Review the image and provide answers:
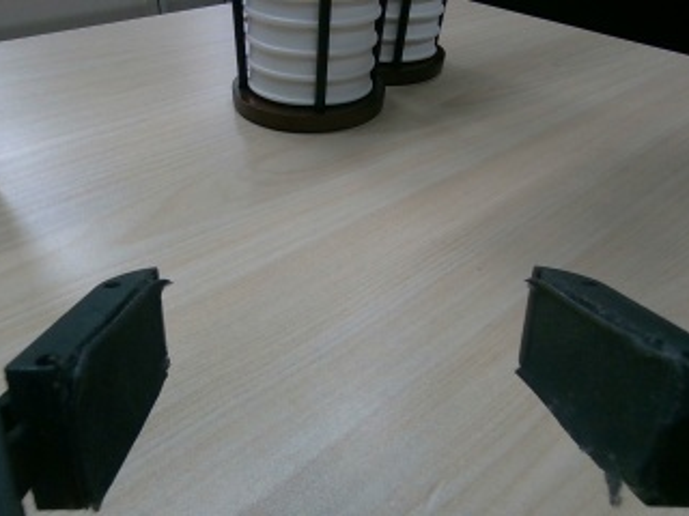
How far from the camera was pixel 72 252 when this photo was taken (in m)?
0.200

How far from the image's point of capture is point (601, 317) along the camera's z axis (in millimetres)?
79

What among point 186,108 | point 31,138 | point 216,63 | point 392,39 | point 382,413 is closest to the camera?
point 382,413

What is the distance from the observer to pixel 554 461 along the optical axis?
0.147 meters

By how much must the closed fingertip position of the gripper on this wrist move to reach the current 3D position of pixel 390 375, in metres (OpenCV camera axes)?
(0.015, 0.034, 0.051)

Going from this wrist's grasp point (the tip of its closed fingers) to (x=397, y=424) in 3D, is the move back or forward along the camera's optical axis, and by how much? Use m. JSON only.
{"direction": "forward", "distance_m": 0.038}

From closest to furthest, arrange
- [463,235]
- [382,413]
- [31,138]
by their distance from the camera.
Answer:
1. [382,413]
2. [463,235]
3. [31,138]

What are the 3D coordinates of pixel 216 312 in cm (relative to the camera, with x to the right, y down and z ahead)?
(-5.0, 2.2, 18.0)

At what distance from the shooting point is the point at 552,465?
14.6cm

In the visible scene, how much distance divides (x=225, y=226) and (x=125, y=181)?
0.071 metres

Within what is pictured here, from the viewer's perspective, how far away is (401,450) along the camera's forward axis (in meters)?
0.145

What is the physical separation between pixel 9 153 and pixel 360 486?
270mm

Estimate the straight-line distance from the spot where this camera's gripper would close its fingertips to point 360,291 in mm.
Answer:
81

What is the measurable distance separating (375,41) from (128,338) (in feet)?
0.902

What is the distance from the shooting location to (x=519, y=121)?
32.6cm

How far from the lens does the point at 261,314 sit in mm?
182

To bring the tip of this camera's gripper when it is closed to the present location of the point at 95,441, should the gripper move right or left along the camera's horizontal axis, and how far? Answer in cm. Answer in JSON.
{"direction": "left", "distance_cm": 3.7}

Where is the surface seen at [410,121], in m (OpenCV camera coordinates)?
(0.043, -0.091, 0.316)

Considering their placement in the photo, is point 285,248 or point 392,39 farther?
point 392,39

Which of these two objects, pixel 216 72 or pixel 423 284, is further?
pixel 216 72

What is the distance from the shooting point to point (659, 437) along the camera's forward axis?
68mm

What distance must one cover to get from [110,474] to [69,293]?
0.447 ft

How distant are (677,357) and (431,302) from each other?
0.421ft

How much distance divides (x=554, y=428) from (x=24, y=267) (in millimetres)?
215

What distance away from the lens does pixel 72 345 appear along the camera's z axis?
0.210ft

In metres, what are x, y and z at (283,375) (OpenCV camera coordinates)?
(-0.022, 0.041, 0.162)
